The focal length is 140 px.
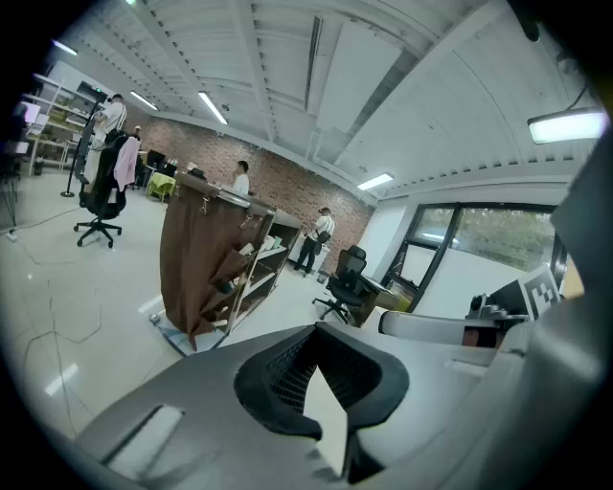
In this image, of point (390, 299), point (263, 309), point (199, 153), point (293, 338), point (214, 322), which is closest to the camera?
point (293, 338)

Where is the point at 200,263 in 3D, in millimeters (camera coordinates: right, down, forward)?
(-404, 67, 468)

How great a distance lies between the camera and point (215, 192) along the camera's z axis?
395 mm

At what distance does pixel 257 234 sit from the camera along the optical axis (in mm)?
706

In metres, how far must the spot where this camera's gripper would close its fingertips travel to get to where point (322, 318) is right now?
1.981

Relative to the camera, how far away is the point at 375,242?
3329mm

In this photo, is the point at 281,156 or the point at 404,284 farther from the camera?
the point at 281,156

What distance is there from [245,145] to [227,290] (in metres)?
4.311

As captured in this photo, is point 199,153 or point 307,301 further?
point 199,153

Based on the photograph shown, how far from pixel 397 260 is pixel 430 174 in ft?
5.908

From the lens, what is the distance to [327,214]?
3.005m

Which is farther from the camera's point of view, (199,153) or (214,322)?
(199,153)

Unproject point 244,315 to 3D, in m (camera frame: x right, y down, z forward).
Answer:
(-0.533, 0.586, 1.089)

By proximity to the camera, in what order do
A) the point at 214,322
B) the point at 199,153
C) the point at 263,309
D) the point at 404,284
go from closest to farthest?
the point at 214,322, the point at 263,309, the point at 404,284, the point at 199,153

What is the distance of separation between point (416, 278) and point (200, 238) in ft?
9.988

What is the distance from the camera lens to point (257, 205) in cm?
52.4

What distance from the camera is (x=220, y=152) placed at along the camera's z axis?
3.293 meters

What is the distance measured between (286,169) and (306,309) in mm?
3370

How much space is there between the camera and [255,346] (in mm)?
72

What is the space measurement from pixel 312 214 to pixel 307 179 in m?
0.959

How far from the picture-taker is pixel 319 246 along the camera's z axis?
2.998 meters

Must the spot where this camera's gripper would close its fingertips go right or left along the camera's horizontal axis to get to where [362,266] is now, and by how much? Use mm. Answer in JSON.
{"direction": "right", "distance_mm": 909}

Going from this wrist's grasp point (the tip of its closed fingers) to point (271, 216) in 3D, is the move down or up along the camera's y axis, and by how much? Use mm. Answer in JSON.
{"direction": "up", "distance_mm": 200}

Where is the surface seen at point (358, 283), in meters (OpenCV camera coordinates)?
(0.884, 0.666, 2.410)

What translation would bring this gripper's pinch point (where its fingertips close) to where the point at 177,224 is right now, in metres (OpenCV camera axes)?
(-0.546, -0.142, 0.364)

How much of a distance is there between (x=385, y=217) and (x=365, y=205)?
0.737 metres

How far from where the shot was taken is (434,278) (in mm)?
1844
